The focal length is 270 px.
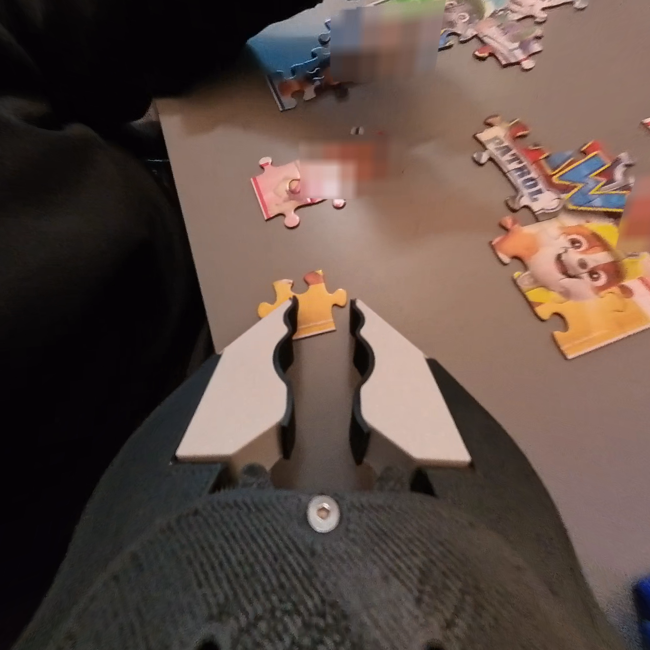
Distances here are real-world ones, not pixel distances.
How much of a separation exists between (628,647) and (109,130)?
1.459 feet

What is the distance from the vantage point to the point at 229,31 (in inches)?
7.98

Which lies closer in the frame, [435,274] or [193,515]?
[193,515]

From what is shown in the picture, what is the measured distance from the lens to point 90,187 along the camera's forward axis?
178 millimetres

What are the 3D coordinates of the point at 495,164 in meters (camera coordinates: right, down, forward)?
(0.113, -0.107, 0.181)

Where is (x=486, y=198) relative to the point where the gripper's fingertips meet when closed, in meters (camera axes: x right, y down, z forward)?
(0.104, -0.067, 0.022)

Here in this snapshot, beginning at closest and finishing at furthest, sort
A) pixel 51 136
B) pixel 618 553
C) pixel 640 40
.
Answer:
pixel 618 553, pixel 51 136, pixel 640 40

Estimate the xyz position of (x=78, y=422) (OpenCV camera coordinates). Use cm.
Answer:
(-14.9, 5.9, 16.5)

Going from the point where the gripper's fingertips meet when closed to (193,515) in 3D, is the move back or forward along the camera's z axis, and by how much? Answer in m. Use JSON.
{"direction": "back", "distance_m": 0.103}

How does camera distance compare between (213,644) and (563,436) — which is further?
(563,436)

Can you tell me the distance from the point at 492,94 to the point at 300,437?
269mm

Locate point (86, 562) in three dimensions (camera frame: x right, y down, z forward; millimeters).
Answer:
(-41, 41, 47)

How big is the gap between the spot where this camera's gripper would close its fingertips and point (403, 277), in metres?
0.051

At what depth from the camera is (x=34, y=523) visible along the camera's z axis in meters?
0.154

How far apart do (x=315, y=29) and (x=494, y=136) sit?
7.18 inches

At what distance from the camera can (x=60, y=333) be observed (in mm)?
151

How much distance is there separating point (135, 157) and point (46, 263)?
128 mm

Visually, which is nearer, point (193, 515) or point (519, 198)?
point (193, 515)

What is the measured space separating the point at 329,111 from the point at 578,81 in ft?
0.582

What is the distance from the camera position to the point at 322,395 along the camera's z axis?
0.150 m

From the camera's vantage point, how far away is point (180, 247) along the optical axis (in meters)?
0.215

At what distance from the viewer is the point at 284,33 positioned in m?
0.236

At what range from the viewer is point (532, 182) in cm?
17.4

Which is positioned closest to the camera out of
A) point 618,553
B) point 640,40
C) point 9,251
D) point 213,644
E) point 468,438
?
point 213,644

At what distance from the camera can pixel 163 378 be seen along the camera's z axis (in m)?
0.209

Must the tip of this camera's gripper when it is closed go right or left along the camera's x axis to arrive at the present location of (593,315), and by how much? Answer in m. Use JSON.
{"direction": "right", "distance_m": 0.146}

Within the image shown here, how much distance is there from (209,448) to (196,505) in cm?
1.5
